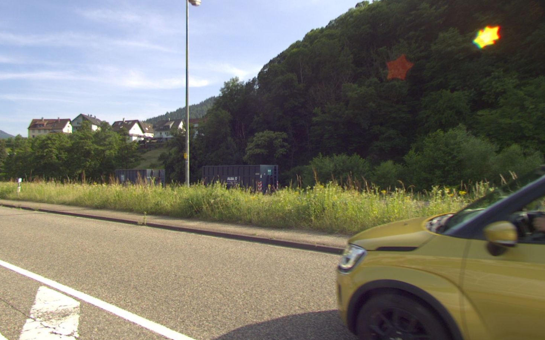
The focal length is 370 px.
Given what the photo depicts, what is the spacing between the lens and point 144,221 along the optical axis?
9.79 m

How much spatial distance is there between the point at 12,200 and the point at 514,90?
70.9 m

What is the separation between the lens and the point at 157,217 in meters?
10.7

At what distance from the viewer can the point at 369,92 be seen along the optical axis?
78.6 metres

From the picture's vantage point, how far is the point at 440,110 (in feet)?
241

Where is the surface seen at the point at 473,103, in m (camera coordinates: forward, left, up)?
(81.15, -41.16, 13.51)

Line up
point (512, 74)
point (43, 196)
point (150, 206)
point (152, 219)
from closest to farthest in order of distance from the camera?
1. point (152, 219)
2. point (150, 206)
3. point (43, 196)
4. point (512, 74)

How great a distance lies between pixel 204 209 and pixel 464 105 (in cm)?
7019

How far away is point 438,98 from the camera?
75837 millimetres

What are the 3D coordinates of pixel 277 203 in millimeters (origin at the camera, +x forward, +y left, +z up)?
(9537, -104, -837)

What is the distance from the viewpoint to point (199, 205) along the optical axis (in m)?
10.5

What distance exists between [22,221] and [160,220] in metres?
4.75

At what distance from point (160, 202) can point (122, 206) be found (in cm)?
222

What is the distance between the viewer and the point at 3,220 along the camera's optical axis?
11.1 meters

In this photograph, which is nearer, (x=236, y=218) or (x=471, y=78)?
(x=236, y=218)

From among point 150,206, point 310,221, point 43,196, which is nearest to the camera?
point 310,221

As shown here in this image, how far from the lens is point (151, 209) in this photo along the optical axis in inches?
450

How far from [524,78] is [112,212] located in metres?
84.5

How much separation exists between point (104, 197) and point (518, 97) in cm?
6783

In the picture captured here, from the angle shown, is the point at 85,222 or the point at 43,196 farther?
the point at 43,196

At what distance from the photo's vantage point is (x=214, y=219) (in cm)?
984

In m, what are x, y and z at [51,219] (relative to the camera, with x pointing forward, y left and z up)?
(11.04, 6.94, -1.54)
